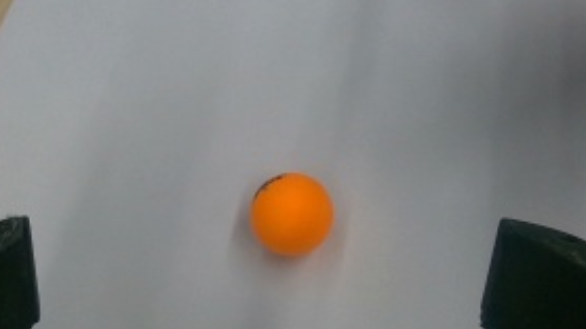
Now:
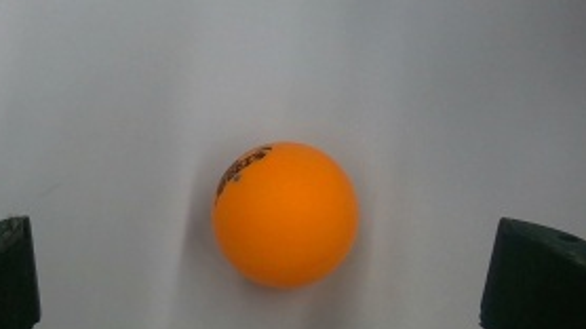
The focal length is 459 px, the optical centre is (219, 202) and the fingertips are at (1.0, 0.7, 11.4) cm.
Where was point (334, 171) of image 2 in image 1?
[320, 192]
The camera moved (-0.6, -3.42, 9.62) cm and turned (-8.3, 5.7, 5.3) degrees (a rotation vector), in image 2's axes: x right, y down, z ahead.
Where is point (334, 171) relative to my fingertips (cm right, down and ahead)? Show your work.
Match in image 1: (320, 192)
Lens distortion: small
Corrected for the turn = (320, 192) rotated by (8.3, -5.7, -5.3) degrees = (270, 118)
Disparity in x = 270 - 334 = -64 px
Pixels from centre = 270 - 219 = 51 px
Depth = (focal length * move right - pixels from centre * move ahead) / disparity = (459 * (-0.6) - 51 * 9.62) / (-64) = (-275.4 - 490.62) / (-64) = -766.02 / (-64) = 12.0 cm
Right of the camera = (x - centre x) * depth / focal length = (334 - 219) * 12.0 / 459 = 3.0 cm
Down from the camera = (y - centre y) * depth / focal length = (171 - 202) * 12.0 / 459 = -0.8 cm
Offset = (right, down, depth) - fingertips = (3.0, -0.8, 12.0) - (1.0, 0.7, 11.4) = (2.0, -1.5, 0.6) cm
Between the fingers? maybe
